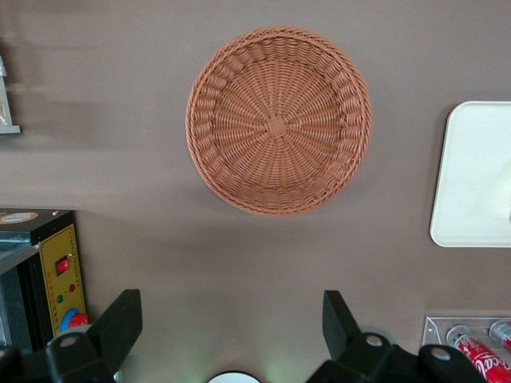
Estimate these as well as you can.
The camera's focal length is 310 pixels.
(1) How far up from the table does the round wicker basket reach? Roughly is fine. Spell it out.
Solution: Six centimetres
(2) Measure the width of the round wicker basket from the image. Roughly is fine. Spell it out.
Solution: Twenty-nine centimetres
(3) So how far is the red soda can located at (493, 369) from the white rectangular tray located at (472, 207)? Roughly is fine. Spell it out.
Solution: Twenty-eight centimetres
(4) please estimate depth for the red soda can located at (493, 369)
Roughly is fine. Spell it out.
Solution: Fifty-two centimetres
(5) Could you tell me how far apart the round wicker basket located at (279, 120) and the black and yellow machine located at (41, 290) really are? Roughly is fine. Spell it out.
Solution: Forty-eight centimetres
